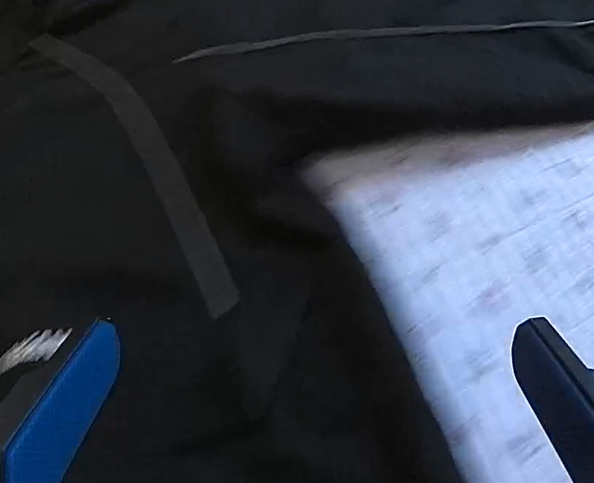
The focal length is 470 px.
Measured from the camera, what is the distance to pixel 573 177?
0.815ft

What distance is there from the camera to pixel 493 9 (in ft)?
0.989

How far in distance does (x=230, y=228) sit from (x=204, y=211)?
2.0 centimetres

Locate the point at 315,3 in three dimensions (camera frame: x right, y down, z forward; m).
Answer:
(0.012, -0.181, 0.323)

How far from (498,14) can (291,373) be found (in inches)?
11.48

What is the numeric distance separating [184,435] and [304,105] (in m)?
0.186

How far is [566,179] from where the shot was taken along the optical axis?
249mm

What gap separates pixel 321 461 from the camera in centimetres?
18.6

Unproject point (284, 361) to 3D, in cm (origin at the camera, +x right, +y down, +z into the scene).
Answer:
(-0.6, 5.4, 20.6)

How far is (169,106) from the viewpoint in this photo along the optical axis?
28.6 centimetres

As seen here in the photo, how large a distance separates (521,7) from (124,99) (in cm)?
31.0

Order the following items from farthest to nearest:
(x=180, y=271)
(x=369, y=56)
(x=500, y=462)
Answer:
(x=369, y=56)
(x=180, y=271)
(x=500, y=462)

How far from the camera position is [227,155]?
0.249 metres

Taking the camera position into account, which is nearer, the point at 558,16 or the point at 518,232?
the point at 518,232

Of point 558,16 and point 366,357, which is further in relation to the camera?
point 558,16

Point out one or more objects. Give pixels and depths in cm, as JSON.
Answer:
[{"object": "bed", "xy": [587, 251], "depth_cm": 22.7}]

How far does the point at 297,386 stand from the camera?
7.91 inches

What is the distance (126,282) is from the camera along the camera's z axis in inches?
9.43
